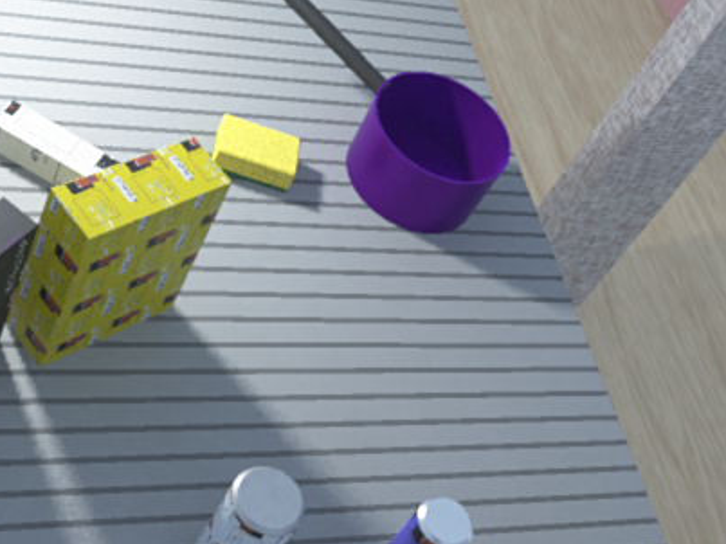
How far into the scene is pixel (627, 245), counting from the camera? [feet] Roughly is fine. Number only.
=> 10
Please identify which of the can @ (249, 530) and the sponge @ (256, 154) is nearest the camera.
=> can
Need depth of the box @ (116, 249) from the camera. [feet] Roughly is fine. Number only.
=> 4
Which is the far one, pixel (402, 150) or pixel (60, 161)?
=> pixel (402, 150)
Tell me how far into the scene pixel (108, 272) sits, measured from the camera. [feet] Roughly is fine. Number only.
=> 4
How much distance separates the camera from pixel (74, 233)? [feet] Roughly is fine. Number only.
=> 4
